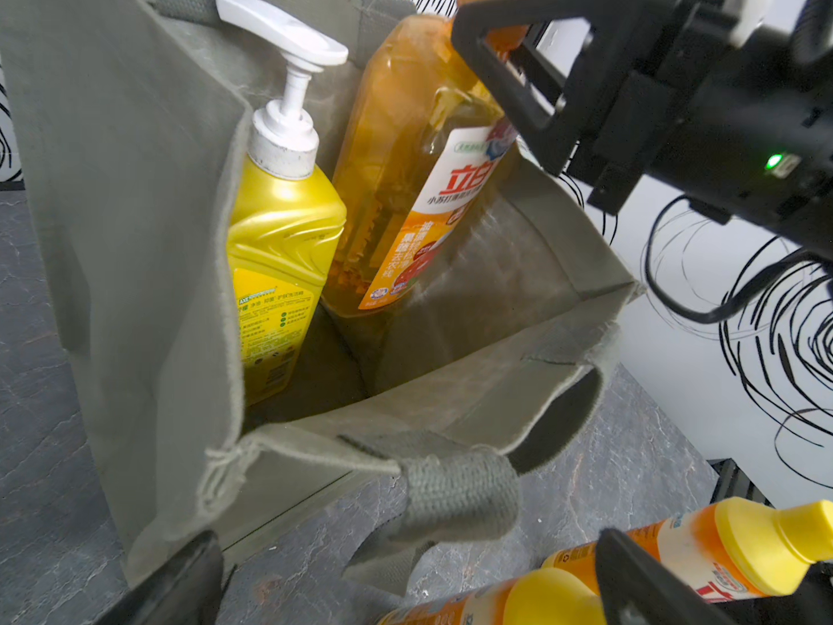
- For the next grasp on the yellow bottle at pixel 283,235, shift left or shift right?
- Left!
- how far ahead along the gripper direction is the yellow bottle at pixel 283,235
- 15.2 cm forward.
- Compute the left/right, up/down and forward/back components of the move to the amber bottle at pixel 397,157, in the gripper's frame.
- Measured from the fingertips in the gripper's frame, the amber bottle at pixel 397,157 lies 0.6 cm left, 6.9 cm up and 17.2 cm forward.
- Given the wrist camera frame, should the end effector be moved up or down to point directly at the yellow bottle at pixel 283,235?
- Shift up, then it points at the yellow bottle at pixel 283,235.
